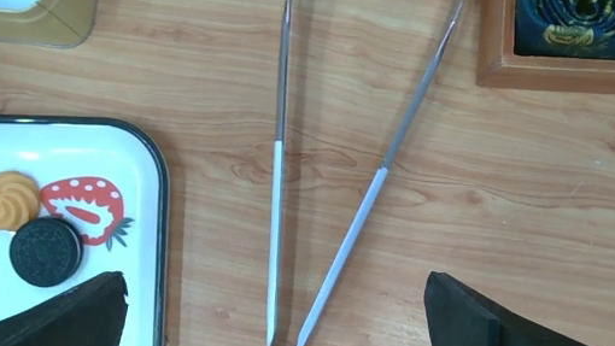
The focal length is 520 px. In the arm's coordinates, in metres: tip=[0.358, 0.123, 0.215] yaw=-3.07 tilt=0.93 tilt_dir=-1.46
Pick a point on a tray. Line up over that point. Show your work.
Tray: pixel (103, 159)
Where the gripper would land: (300, 265)
Gap right in the image ≈ -0.133 m
Gap up in the image ≈ 0.071 m
Image right, in the arm's axes = (cos(yaw), sin(yaw)) = (cos(-3.07), sin(-3.07)) = (-0.997, -0.072)
Image up, in the arm's axes = (-sin(yaw), cos(yaw)) = (0.072, -0.997)
Move = gap right · image right + gap up · image up = -0.133 · (-0.997, -0.072) + 0.071 · (0.072, -0.997) = (0.138, -0.061) m
New position = tip + move = (0.358, 0.123) + (0.138, -0.061) = (0.496, 0.062) m
Length of the move = √(0.138² + (-0.061)²) = 0.151 m
Lined up before moving (within 0.02 m)? 0.151 ≥ 0.02, so no
